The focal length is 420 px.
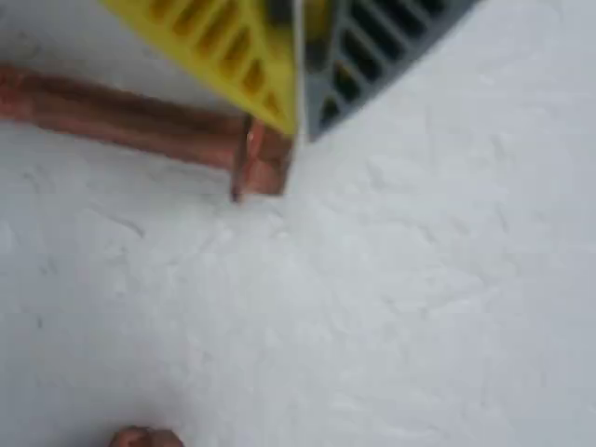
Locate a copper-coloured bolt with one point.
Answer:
(130, 121)

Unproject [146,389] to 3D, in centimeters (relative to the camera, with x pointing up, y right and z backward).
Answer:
(-5.8, -4.8, -14.3)

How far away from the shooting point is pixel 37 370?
0.14 meters

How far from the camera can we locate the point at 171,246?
5.97 inches

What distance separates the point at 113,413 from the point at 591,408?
15.9cm

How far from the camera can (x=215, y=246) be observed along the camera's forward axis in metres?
0.15

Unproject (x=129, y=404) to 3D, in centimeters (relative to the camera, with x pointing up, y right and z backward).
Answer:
(-6.2, -5.3, -14.2)

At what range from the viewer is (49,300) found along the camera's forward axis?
149 millimetres

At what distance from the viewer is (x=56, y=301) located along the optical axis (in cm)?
14.9

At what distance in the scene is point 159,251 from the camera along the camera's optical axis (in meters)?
0.15

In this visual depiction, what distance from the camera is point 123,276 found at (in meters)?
0.15

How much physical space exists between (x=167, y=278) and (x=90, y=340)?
33 millimetres

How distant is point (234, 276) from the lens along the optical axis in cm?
15.2

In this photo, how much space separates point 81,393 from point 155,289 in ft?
0.14
